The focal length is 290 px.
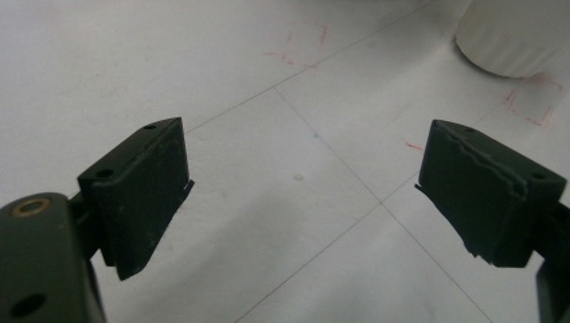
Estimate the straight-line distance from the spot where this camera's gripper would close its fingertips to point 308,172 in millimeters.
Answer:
47

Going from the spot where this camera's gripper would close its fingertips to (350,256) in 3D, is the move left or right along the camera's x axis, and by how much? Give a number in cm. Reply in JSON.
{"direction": "right", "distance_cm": 2.5}

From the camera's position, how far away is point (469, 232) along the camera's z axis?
79 mm

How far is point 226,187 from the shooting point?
0.15 meters

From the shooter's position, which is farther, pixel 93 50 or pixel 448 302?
pixel 93 50

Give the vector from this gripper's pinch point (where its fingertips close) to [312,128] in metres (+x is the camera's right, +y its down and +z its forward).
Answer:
(0.011, -0.014, 0.059)

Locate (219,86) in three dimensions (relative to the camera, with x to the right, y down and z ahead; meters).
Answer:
(-0.040, -0.045, 0.176)

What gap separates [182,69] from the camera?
181 mm

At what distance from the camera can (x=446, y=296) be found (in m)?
0.13

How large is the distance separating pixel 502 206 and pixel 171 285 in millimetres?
121

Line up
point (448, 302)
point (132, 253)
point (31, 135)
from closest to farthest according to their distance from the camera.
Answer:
point (132, 253), point (448, 302), point (31, 135)

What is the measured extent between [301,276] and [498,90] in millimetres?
174

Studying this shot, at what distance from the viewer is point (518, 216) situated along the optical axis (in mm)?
66

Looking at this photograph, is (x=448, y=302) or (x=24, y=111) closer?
(x=448, y=302)

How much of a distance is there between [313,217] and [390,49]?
134mm

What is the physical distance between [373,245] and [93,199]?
0.376ft

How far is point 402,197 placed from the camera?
14.9cm

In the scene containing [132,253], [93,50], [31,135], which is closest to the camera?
[132,253]

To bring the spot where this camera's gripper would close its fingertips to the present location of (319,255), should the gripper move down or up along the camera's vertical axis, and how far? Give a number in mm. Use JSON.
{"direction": "down", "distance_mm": 47}

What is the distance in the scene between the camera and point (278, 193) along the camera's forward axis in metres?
0.15

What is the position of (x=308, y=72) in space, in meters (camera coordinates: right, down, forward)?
(0.015, -0.057, 0.187)

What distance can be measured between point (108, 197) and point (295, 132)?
113mm

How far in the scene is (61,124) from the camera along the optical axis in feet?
0.51

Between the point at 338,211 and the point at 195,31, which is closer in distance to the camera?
the point at 338,211

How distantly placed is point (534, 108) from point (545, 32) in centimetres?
4.7

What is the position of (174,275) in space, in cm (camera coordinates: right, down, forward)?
(-4.8, 4.9, 12.5)

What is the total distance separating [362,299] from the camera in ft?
0.41
